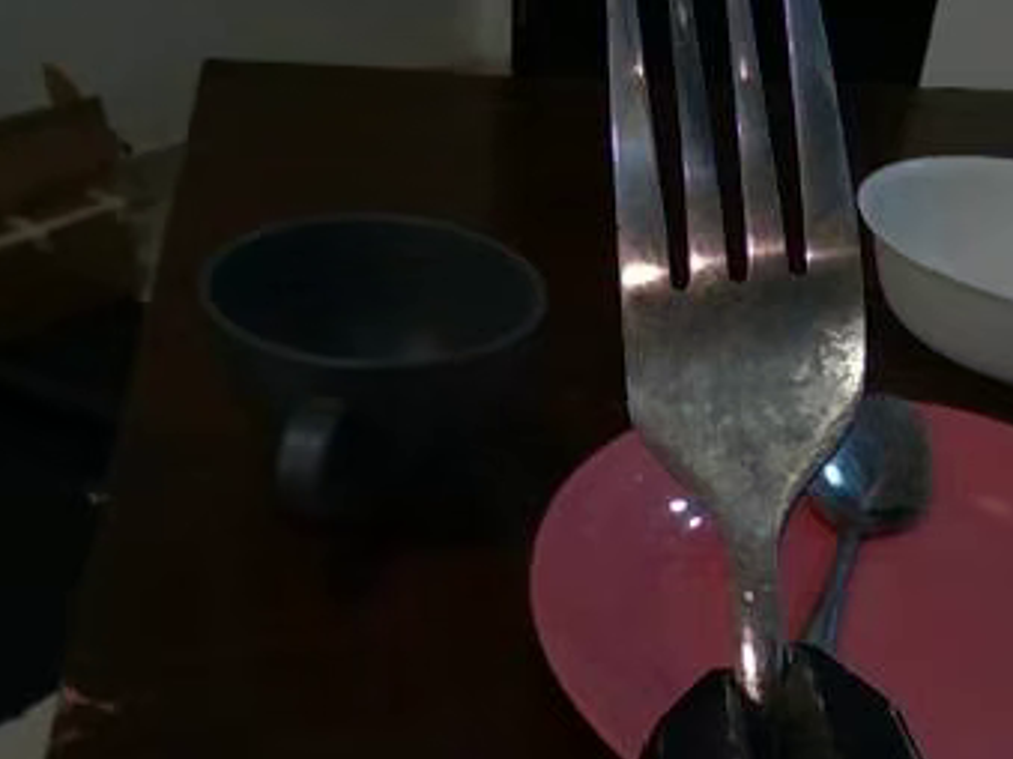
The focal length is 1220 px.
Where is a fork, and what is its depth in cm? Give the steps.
Pixel: (724, 306)
Edge pixels: (619, 288), (861, 272)
Apparent span = √((861 - 619)² + (288 - 272)²) = 243 px
Real span ≈ 2.4 cm
Depth = focal length × real span / apparent span = 1220 × 2.4 / 243 = 12.0 cm
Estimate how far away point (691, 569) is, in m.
0.333
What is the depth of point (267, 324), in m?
0.345
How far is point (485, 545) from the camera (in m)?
0.338
